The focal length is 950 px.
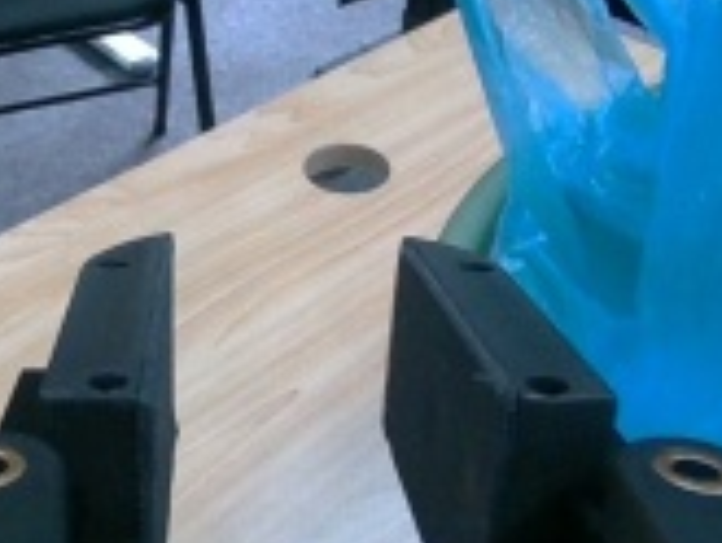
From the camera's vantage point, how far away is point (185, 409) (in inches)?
16.31

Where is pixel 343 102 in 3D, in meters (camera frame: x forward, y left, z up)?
(0.614, 0.013, 0.107)

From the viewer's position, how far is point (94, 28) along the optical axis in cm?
109.5

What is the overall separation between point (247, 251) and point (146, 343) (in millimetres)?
417

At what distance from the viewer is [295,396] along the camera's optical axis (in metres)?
0.426

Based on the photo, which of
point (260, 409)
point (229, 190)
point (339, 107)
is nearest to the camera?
point (260, 409)

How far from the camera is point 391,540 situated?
375 millimetres

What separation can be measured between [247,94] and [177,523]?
4.705 ft

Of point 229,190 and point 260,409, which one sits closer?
point 260,409

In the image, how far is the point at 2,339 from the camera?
0.437 metres

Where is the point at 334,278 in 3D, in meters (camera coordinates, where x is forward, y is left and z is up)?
(0.488, 0.015, -0.004)

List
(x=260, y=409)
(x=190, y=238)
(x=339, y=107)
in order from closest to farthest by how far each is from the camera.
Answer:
(x=260, y=409)
(x=190, y=238)
(x=339, y=107)

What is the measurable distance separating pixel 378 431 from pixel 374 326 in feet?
0.210

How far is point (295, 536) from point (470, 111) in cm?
32.7

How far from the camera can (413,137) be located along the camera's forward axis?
1.921 ft

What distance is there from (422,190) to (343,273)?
8.5cm

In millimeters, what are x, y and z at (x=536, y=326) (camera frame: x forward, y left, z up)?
(91, -15, -5)

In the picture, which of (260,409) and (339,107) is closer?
(260,409)

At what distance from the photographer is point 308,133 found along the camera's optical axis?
586mm

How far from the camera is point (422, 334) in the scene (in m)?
0.100

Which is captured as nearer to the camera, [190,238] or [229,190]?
[190,238]

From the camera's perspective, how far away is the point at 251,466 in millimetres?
395

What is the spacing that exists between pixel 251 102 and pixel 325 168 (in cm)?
119.5
